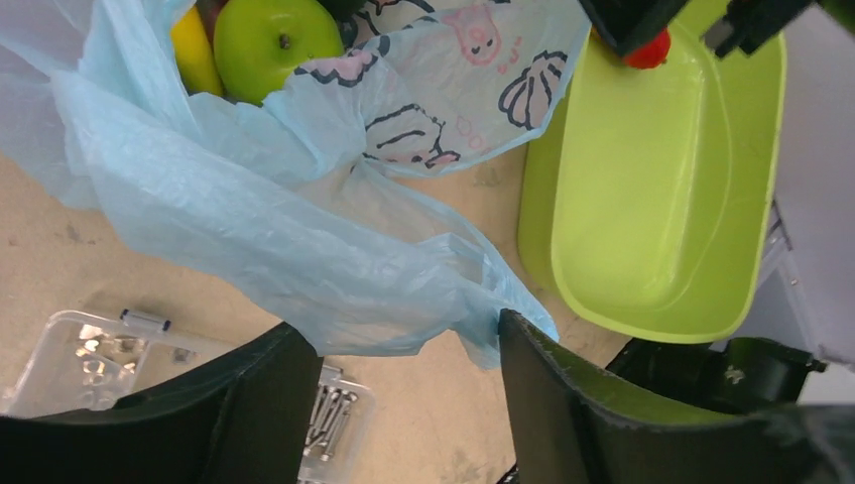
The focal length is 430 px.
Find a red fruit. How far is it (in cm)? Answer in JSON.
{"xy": [657, 52], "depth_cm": 42.1}
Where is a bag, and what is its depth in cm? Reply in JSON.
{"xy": [244, 191], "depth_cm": 11.0}
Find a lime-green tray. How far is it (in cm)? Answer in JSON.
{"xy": [648, 184], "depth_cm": 48.1}
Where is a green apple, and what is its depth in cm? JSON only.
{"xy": [274, 34], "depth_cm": 24.8}
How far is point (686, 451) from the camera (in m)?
0.045
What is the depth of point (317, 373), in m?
0.136
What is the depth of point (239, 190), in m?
0.110
